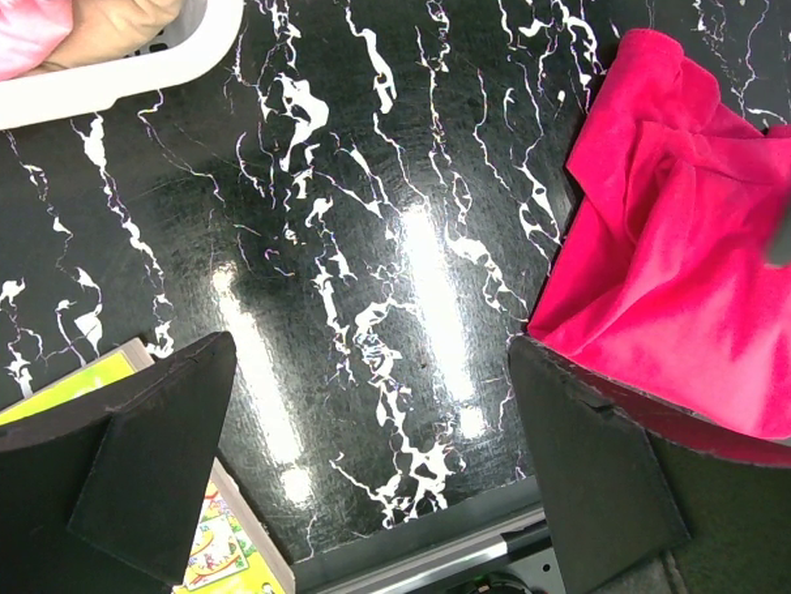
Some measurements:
**what's the side-to-side gap from the fingers to the book located at (234, 558)
In cm, please. Roughly is fine. Count right as positive.**
-9

**teleop check: sideways distance from claw to the red cloth located at (662, 299)? In cm, please. Roughly is fine. Use signs: + is right.**
19

**Could you work out how far sideways the hand has to go to line up with the white basket located at (199, 38)? In cm, please. Roughly is fine. Positive means right.**
-7

**Robot, how far forward along the tool axis is the red cloth located at (662, 299) from your fingertips? In cm, please. Roughly is fine.**
13

**How far should I advance the hand so its fingertips are level with the white basket located at (199, 38)? In cm, please. Roughly is fine.**
13

